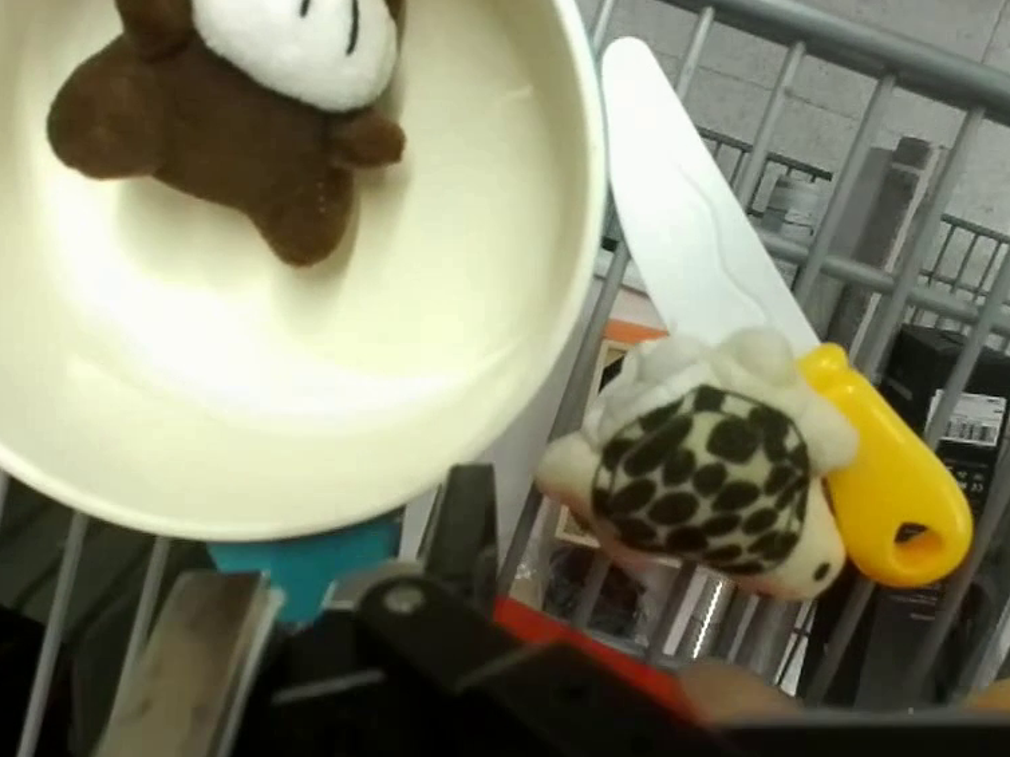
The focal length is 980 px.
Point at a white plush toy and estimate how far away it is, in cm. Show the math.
Position in the image: (695, 461)
Opposite edges: (680, 558), (733, 335)
Apparent size = sqrt((733 - 680)^2 + (558 - 335)^2) = 229 px
Physical size: about 4.8 cm
Distance from the camera = focal length * physical size / apparent size = 980 * 4.8 / 229 = 20.5 cm
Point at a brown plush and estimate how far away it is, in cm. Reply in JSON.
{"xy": [166, 117], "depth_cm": 17.3}
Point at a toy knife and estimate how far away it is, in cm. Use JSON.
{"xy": [719, 294], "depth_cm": 21.0}
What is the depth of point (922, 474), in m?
0.208
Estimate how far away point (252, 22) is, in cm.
16.5
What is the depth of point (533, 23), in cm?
16.0
